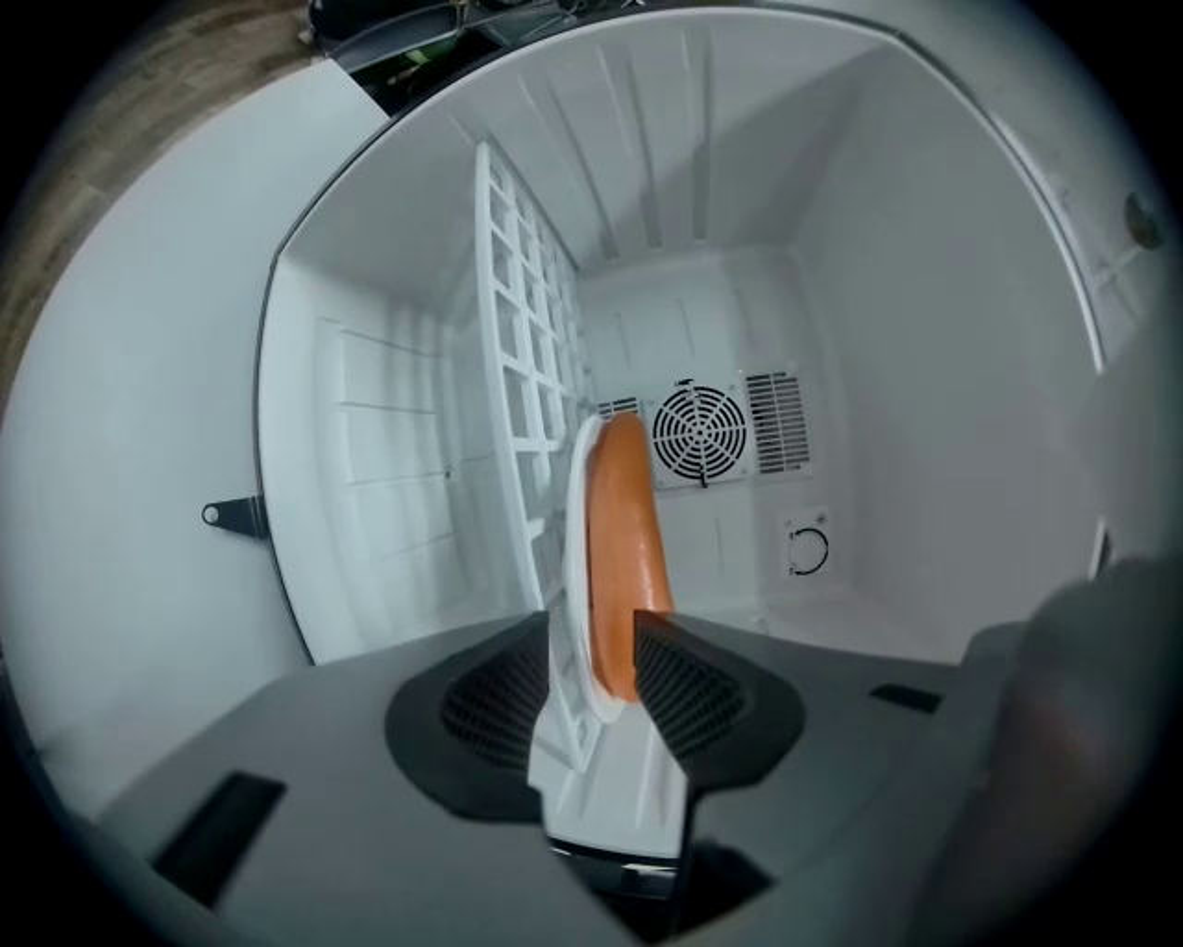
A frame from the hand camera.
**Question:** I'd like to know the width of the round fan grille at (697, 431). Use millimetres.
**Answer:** 85 millimetres.

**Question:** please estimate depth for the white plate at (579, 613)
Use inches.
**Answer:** 5.0 inches.

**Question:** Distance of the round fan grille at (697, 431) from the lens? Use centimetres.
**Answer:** 23.7 centimetres.

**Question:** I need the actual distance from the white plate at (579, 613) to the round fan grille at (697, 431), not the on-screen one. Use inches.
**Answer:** 7.1 inches.

